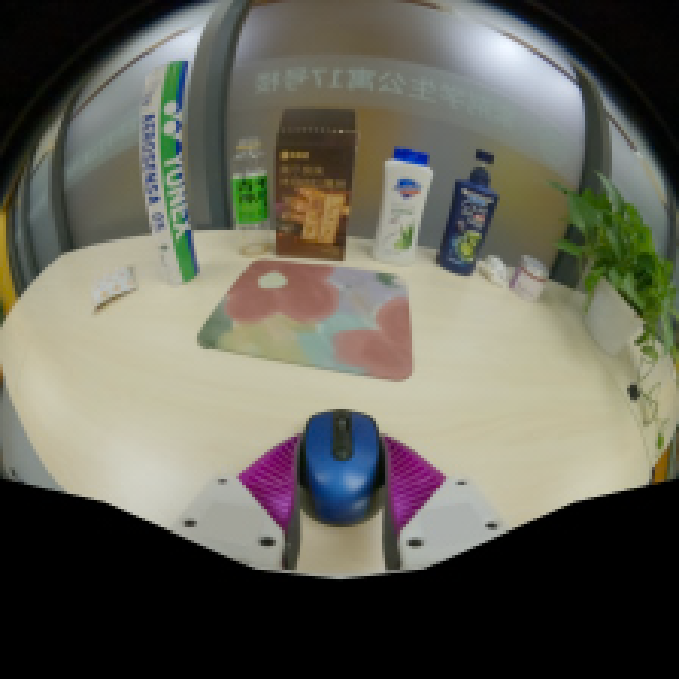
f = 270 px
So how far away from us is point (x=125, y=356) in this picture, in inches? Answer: 10.1 inches.
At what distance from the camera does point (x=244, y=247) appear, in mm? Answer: 423 millimeters.
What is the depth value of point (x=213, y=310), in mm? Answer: 324 millimeters.
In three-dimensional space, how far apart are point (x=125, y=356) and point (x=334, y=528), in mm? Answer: 314 millimeters.
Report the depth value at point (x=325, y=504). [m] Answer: 0.114 meters.
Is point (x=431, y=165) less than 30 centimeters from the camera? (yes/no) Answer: No.
